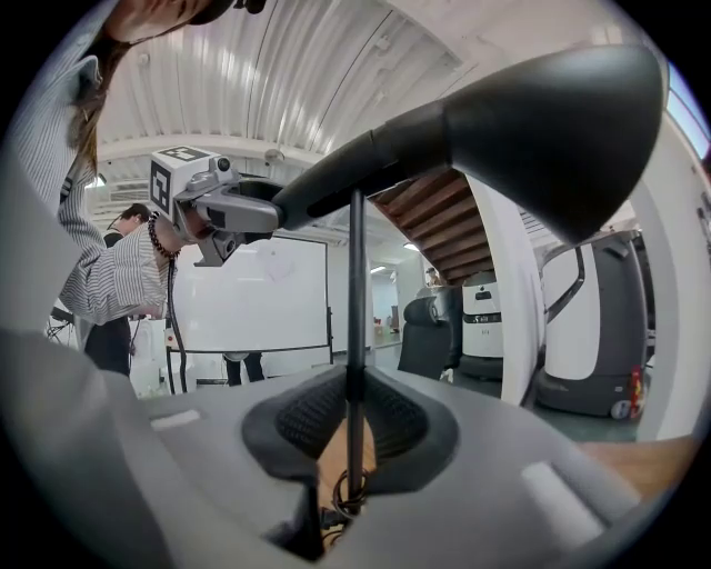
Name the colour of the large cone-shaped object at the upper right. Black
I want the one farther from the camera, the point at (414, 200) or the thin stem near (356, 289). The point at (414, 200) is the more distant one.
Find the distance between the point at (358, 336) and the camera. In meters, please. The camera is 0.10 metres from the point at (358, 336).
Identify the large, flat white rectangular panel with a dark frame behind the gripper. It is a whiteboard on a stand.
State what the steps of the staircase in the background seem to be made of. The steps seem to be made of brown wood.
